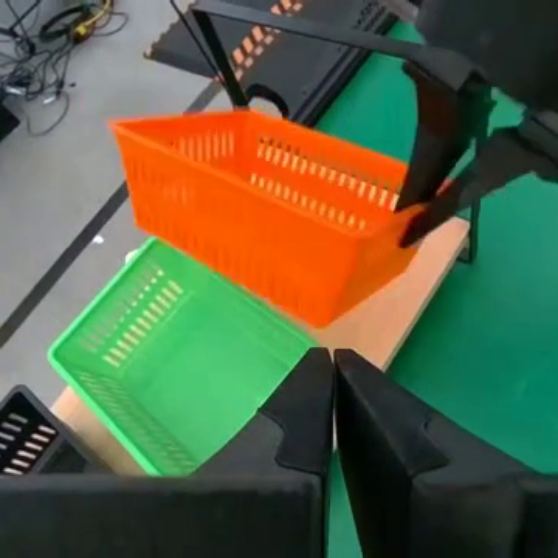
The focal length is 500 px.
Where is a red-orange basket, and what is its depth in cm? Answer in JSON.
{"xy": [267, 196], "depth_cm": 20.8}
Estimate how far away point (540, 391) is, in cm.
32.5
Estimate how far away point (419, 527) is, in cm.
5.5
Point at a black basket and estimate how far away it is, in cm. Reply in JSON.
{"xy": [25, 444], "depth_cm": 34.9}
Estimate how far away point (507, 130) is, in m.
0.183
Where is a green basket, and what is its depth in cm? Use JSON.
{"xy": [177, 354], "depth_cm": 36.3}
